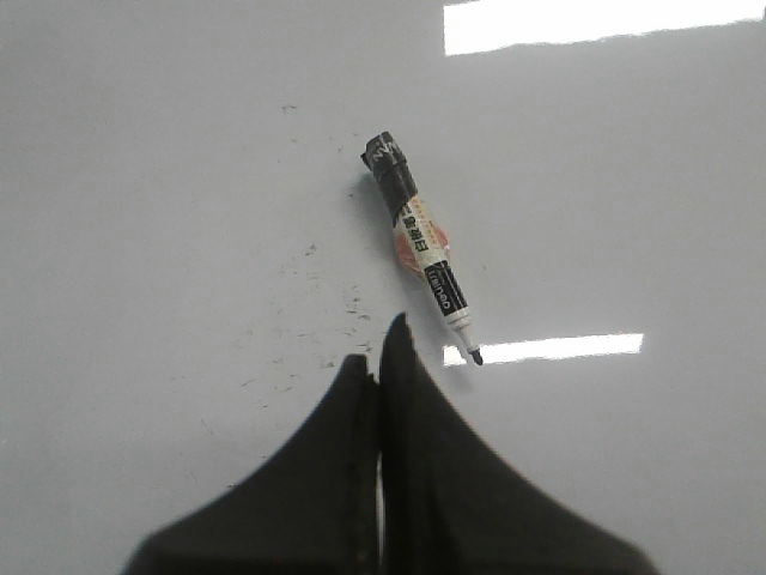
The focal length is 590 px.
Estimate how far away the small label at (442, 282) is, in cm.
31.9
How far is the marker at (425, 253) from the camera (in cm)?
32.5
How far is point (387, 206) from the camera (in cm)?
32.9
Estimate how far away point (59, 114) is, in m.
0.37
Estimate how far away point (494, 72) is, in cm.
36.6
